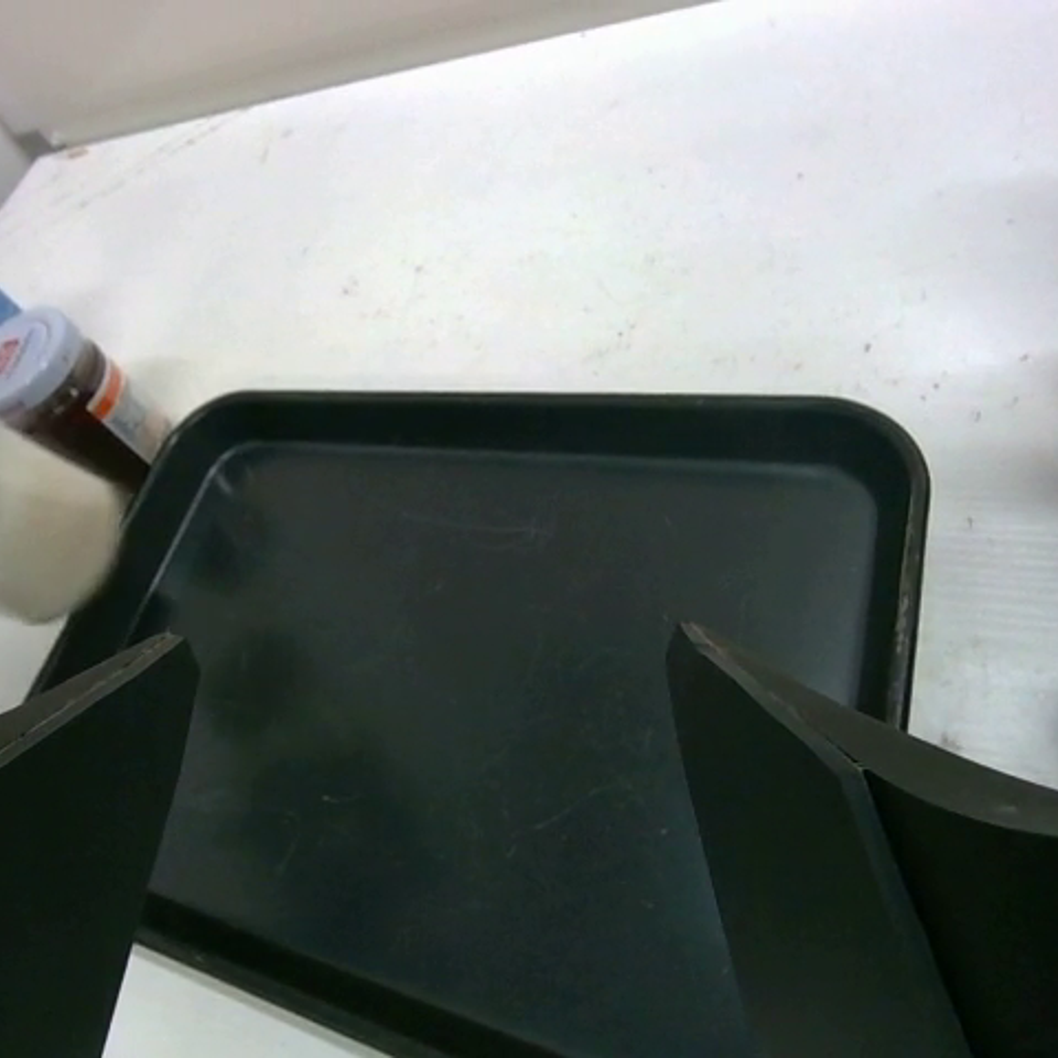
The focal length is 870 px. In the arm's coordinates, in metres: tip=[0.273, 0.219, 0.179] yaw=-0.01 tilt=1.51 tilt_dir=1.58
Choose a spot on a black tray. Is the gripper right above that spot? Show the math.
Black tray: at (433, 847)
Where the gripper would land: (643, 876)
Gap right in the picture ≈ -0.071 m
Gap up in the picture ≈ 0.017 m
Picture right, in the arm's axes = (cos(yaw), sin(yaw)) = (cos(-0.01), sin(-0.01)) = (1.000, -0.010)
Picture up, in the arm's axes = (-sin(yaw), cos(yaw)) = (0.010, 1.000)
Move = gap right × picture right + gap up × picture up = -0.071 × (1.000, -0.010) + 0.017 × (0.010, 1.000) = (-0.071, 0.018) m
Goal = tip + move = (0.273, 0.219) + (-0.071, 0.018) = (0.202, 0.237) m
Length of the move = √((-0.071)² + 0.018²) = 0.073 m
Lined up (within 0.02 m)? 0.073 ≥ 0.02, so no
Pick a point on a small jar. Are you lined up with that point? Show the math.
Small jar: at (45, 380)
Where the gripper would land: (643, 876)
Gap right in the picture ≈ -0.215 m
Gap up in the picture ≈ 0.212 m
Picture right, in the arm's axes = (cos(yaw), sin(yaw)) = (cos(-0.01), sin(-0.01)) = (1.000, -0.010)
Picture up, in the arm's axes = (-sin(yaw), cos(yaw)) = (0.010, 1.000)
Move = gap right × picture right + gap up × picture up = -0.215 × (1.000, -0.010) + 0.212 × (0.010, 1.000) = (-0.213, 0.214) m
Goal = tip + move = (0.273, 0.219) + (-0.213, 0.214) = (0.060, 0.433) m
Length of the move = √((-0.213)² + 0.214²) = 0.302 m
Lined up (within 0.02 m)? 0.302 ≥ 0.02, so no
